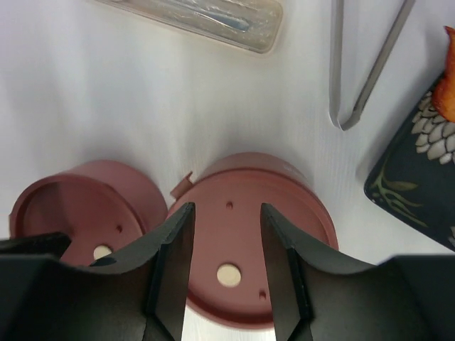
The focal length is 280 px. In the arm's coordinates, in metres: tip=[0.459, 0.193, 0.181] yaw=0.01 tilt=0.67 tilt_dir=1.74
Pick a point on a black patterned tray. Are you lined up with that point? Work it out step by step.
Black patterned tray: at (409, 182)
Going straight down, the gripper lands at: (238, 182)
Gap right in the picture ≈ 0.168 m
Gap up in the picture ≈ -0.021 m
Picture right, in the arm's axes = (cos(yaw), sin(yaw)) = (cos(0.01), sin(0.01)) = (1.000, 0.010)
Picture up, in the arm's axes = (-sin(yaw), cos(yaw)) = (-0.010, 1.000)
Move = gap right * picture right + gap up * picture up = 0.168 * (1.000, 0.010) + (-0.021) * (-0.010, 1.000) = (0.168, -0.019) m
Goal = tip + move = (0.459, 0.193) + (0.168, -0.019) = (0.627, 0.174) m
Distance to move = sqrt(0.168^2 + (-0.019)^2) = 0.169 m
Lined up (within 0.02 m)? 0.169 >= 0.02, so no
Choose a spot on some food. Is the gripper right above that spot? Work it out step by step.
Food: at (443, 99)
Going straight down, the gripper lands at: (238, 182)
Gap right in the picture ≈ 0.177 m
Gap up in the picture ≈ 0.061 m
Picture right, in the arm's axes = (cos(yaw), sin(yaw)) = (cos(0.01), sin(0.01)) = (1.000, 0.010)
Picture up, in the arm's axes = (-sin(yaw), cos(yaw)) = (-0.010, 1.000)
Move = gap right * picture right + gap up * picture up = 0.177 * (1.000, 0.010) + 0.061 * (-0.010, 1.000) = (0.176, 0.063) m
Goal = tip + move = (0.459, 0.193) + (0.176, 0.063) = (0.635, 0.256) m
Distance to move = sqrt(0.176^2 + 0.063^2) = 0.187 m
Lined up (within 0.02 m)? 0.187 >= 0.02, so no
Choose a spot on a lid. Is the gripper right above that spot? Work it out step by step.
Lid: at (228, 288)
Going straight down, the gripper lands at: (238, 182)
Gap right in the picture ≈ -0.011 m
Gap up in the picture ≈ -0.101 m
Picture right, in the arm's axes = (cos(yaw), sin(yaw)) = (cos(0.01), sin(0.01)) = (1.000, 0.010)
Picture up, in the arm's axes = (-sin(yaw), cos(yaw)) = (-0.010, 1.000)
Move = gap right * picture right + gap up * picture up = -0.011 * (1.000, 0.010) + (-0.101) * (-0.010, 1.000) = (-0.010, -0.101) m
Goal = tip + move = (0.459, 0.193) + (-0.010, -0.101) = (0.449, 0.092) m
Distance to move = sqrt((-0.010)^2 + (-0.101)^2) = 0.101 m
Lined up (within 0.02 m)? 0.101 >= 0.02, so no
